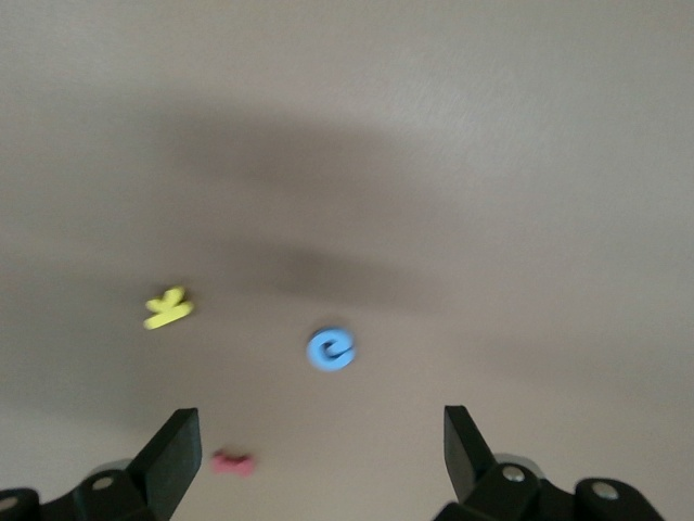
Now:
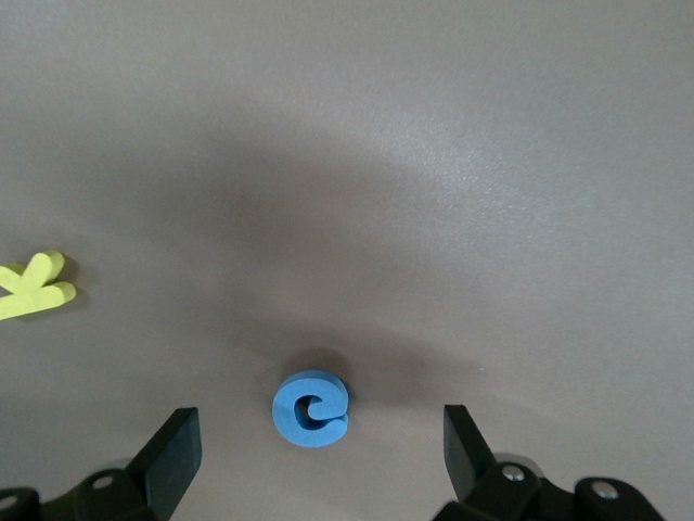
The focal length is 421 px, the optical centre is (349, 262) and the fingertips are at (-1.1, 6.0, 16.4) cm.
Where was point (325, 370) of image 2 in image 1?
[336, 325]
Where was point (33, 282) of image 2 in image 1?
[169, 305]
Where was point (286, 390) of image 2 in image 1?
[315, 341]
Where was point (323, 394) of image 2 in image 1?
[337, 338]
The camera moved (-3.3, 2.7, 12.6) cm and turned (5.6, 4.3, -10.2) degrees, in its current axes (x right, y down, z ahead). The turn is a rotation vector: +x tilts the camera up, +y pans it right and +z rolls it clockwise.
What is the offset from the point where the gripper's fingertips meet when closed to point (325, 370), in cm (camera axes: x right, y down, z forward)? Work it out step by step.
In image 1: (336, 325)
Lens distortion: small
Without the rotation = (336, 325) rotated by (-5.6, -4.3, 10.2) degrees = (289, 362)
Parallax in x = 289 - 325 = -36 px
Pixels from centre = 289 - 349 = -60 px
Depth = (focal length * move right - pixels from centre * move ahead) / parallax = (421 * (-3.3) - (-60) * 12.6) / (-36) = (-1389.3 - (-756)) / (-36) = -633.3 / (-36) = 17.6 cm
Right of the camera = (x - centre x) * depth / focal length = (325 - 349) * 17.6 / 421 = -1.0 cm
Down from the camera = (y - centre y) * depth / focal length = (370 - 262) * 17.6 / 421 = 4.5 cm
Offset = (right, down, depth) - fingertips = (-1.0, 4.5, 17.6) - (-1.1, 6.0, 16.4) = (0.1, -1.5, 1.2) cm
If I closed now, would that point be between the fingertips? maybe
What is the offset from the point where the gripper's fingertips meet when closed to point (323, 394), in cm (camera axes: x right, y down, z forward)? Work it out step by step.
In image 1: (337, 338)
Lens distortion: small
Without the rotation = (337, 338) rotated by (-5.6, -4.3, 10.2) degrees = (287, 375)
Parallax in x = 287 - 323 = -36 px
Pixels from centre = 287 - 349 = -62 px
Depth = (focal length * move right - pixels from centre * move ahead) / parallax = (421 * (-3.3) - (-62) * 12.6) / (-36) = (-1389.3 - (-781.2)) / (-36) = -608.1 / (-36) = 16.9 cm
Right of the camera = (x - centre x) * depth / focal length = (323 - 349) * 16.9 / 421 = -1.0 cm
Down from the camera = (y - centre y) * depth / focal length = (394 - 262) * 16.9 / 421 = 5.3 cm
Offset = (right, down, depth) - fingertips = (-1.0, 5.3, 16.9) - (-1.1, 6.0, 16.4) = (0.1, -0.7, 0.5) cm
If I closed now, would that point be between the fingertips? maybe
